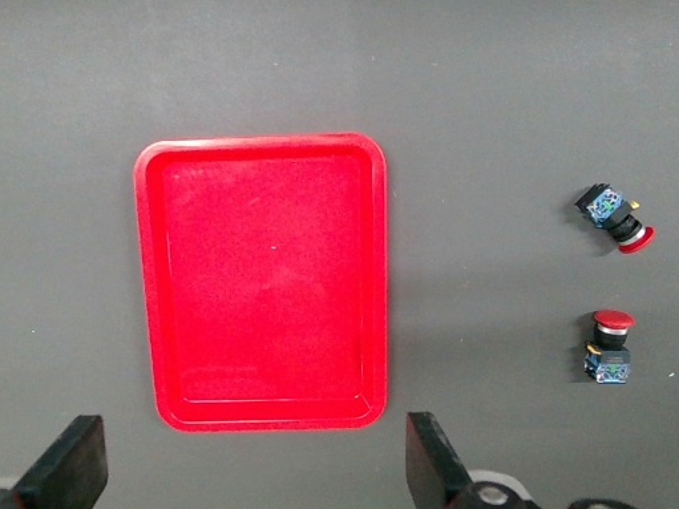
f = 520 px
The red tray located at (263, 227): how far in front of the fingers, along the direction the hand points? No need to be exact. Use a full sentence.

Along the gripper's pointing direction, the red tray located at (263, 227) lies ahead of the fingertips by 42 cm.

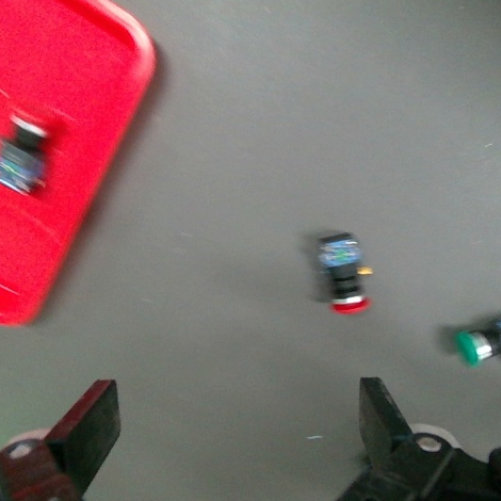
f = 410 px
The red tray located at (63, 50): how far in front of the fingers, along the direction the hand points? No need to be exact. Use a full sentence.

Along the gripper's pointing direction, the red tray located at (63, 50) lies ahead of the fingertips by 24 cm.

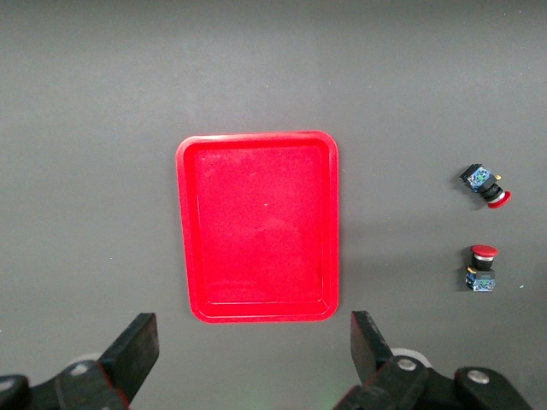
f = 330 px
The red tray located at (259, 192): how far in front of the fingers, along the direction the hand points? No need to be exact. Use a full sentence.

Along the gripper's pointing direction, the red tray located at (259, 192) lies ahead of the fingertips by 42 cm.

